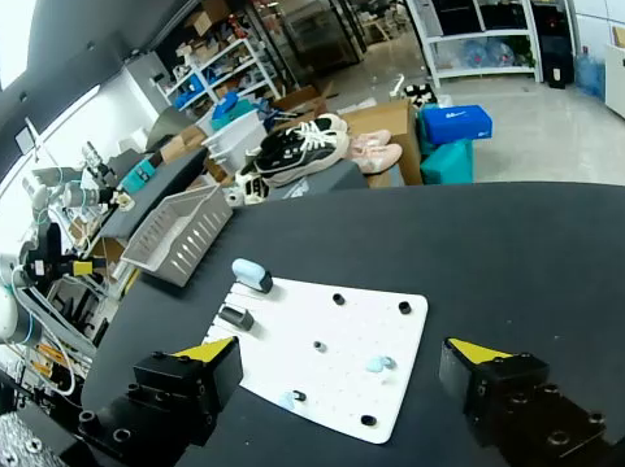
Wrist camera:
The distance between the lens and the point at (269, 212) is 548 mm.
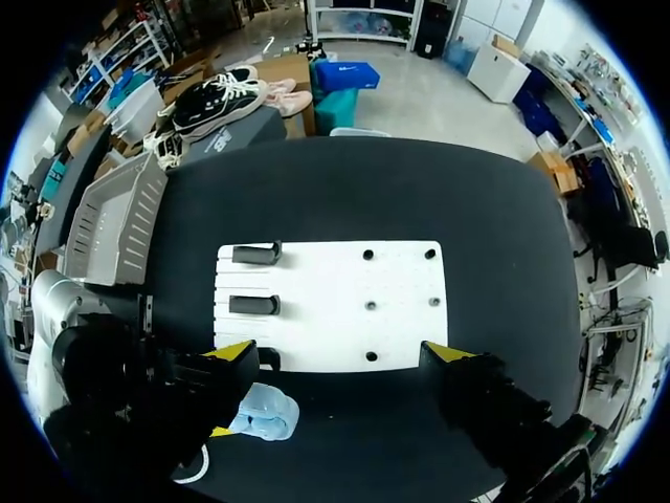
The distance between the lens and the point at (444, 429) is 220 mm.
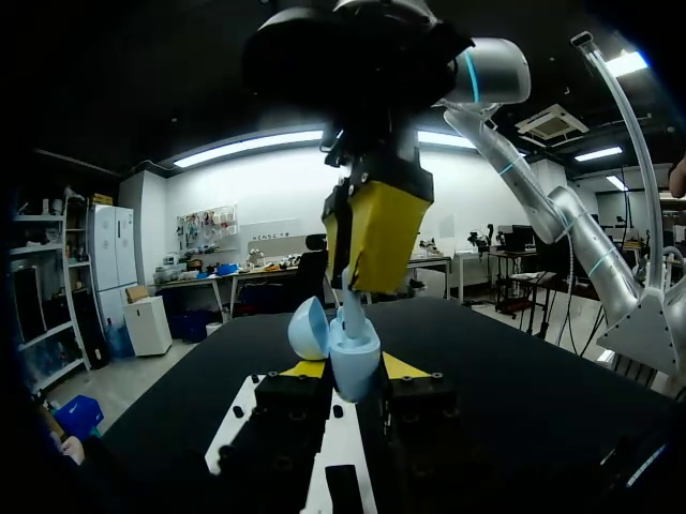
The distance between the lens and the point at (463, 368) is 290 mm.
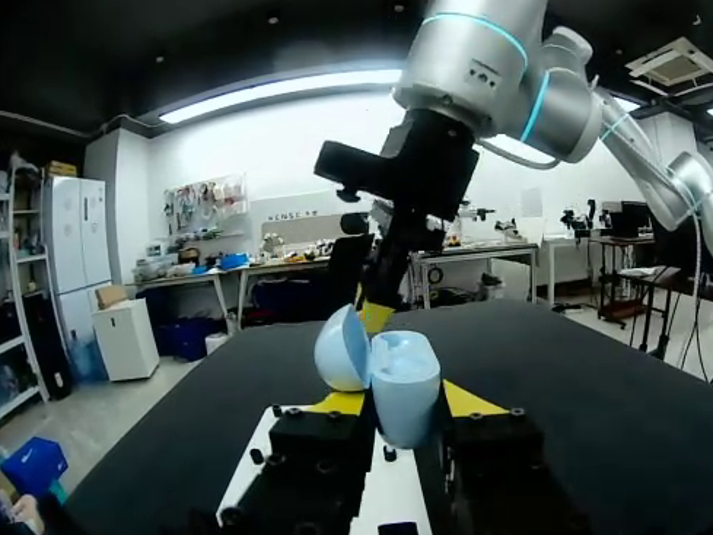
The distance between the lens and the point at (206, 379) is 429 mm.
